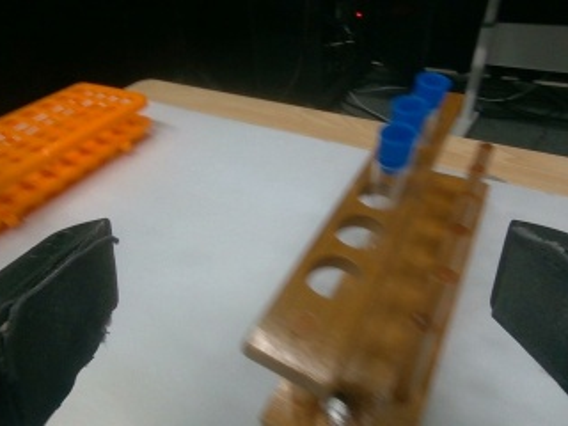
Work out how far the point at (180,52) is from the point at (50,370). I need it in inches.
Answer: 66.0 in
I'd like the distance from the camera to the point at (180,52). I need it in inches.
Answer: 60.8 in
Camera-to-point at (526,402) range in inches?
Answer: 7.9 in
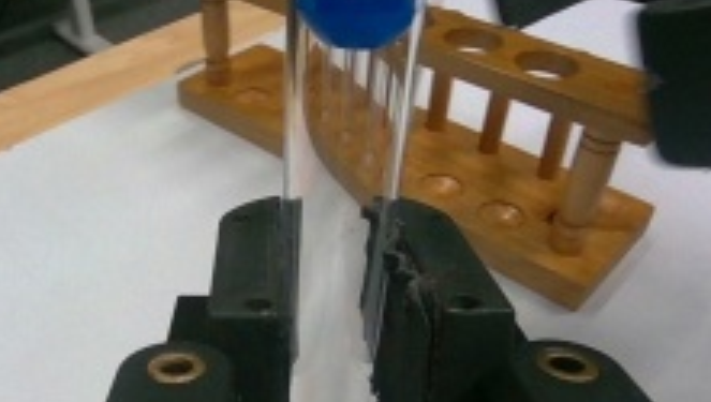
Work out how far the point at (484,332) is from the point at (78,149). I need it in inches.
Answer: 12.8 in
I'd like the distance from the camera to the point at (78,149). I need it in inches.
Answer: 14.1 in
Camera-to-point at (300,168) range in inches?
Answer: 2.9 in
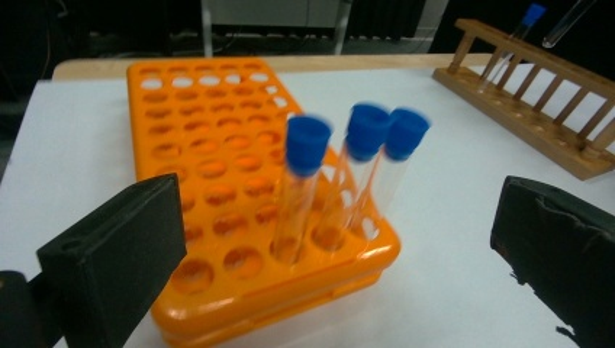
Work out how far the orange rack located at (211,166) is from the point at (237,109). I need it in inches.
Answer: 2.6 in
I'd like the distance from the camera to the orange rack located at (211,166). I need it in inches.
Answer: 7.6 in
Camera-to-point at (237,109) range in inches?
Answer: 9.5 in
